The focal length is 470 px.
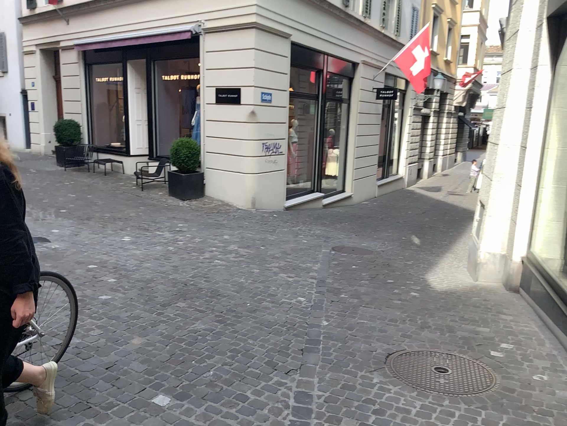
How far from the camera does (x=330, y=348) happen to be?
11.9 feet

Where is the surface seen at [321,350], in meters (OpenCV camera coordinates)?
(0.32, 1.04, 3.57)

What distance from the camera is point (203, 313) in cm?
413

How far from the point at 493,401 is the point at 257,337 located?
5.63 ft

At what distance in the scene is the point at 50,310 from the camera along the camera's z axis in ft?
12.6

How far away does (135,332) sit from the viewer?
3566 mm

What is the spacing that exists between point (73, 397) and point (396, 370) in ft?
6.80

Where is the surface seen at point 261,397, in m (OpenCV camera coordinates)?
(-0.10, 1.09, 2.81)

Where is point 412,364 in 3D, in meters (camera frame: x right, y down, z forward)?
(0.96, 1.08, 3.40)

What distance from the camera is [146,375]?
294cm

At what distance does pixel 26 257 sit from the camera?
1.85 metres

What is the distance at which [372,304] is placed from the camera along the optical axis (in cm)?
475

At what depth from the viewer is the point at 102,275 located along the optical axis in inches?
192

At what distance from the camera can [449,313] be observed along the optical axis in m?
4.56

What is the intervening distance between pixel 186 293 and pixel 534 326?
3230 millimetres

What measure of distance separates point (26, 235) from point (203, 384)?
1.52 meters
